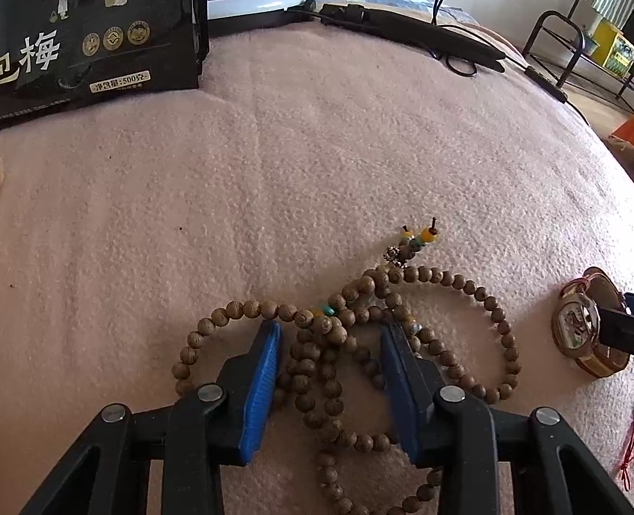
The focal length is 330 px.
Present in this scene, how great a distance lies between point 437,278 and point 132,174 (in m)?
0.16

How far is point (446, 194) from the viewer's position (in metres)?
0.17

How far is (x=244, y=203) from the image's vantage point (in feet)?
0.49

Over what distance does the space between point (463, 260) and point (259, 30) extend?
27.7cm

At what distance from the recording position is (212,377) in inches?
4.28

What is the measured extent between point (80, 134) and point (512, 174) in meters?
0.29

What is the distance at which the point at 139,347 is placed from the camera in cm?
10.9

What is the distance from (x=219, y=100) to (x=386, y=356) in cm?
18.2

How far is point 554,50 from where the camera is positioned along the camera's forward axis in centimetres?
138.5

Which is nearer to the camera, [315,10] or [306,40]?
[306,40]

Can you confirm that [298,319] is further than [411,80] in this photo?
No

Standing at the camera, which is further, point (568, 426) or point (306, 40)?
point (306, 40)

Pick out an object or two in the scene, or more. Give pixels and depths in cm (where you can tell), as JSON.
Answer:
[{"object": "white ring light", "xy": [252, 0]}, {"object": "black snack bag", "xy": [77, 13]}, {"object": "pink blanket", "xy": [327, 136], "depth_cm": 18.2}]

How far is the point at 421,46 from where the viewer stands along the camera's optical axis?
283 millimetres

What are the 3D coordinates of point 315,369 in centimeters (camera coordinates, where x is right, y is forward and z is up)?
(-0.1, 11.3, -4.0)

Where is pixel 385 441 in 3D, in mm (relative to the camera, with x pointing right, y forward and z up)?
(23, 99, -64)

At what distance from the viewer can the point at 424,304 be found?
134 millimetres

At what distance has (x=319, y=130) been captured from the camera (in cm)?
18.4
